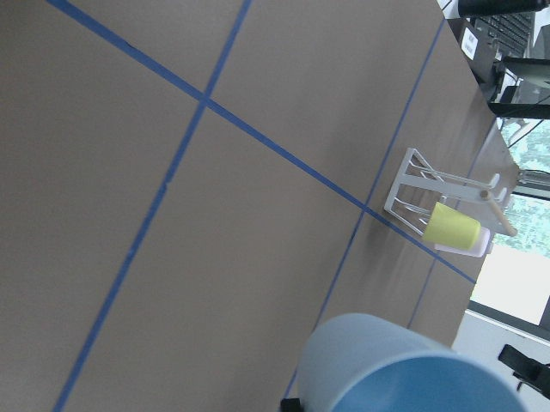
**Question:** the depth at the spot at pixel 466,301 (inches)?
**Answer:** 50 in

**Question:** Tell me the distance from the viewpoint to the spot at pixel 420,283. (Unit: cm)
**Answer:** 99 cm

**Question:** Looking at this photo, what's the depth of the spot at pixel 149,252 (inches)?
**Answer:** 17 in

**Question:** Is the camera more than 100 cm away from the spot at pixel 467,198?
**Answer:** Nope

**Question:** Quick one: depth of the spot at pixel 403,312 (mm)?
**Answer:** 957 mm

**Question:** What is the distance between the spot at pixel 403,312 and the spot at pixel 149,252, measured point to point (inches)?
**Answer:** 28 in

